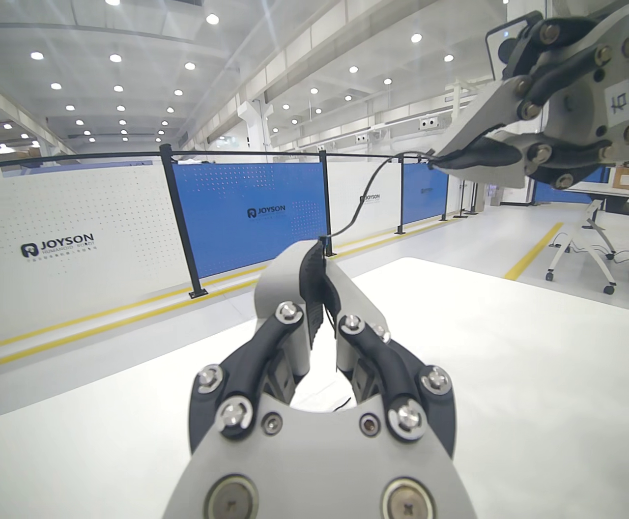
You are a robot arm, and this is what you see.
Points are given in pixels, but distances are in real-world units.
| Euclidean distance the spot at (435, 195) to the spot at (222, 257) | 3.4 m |
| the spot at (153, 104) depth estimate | 5.1 m |
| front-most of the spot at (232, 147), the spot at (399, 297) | The spot at (399, 297) |
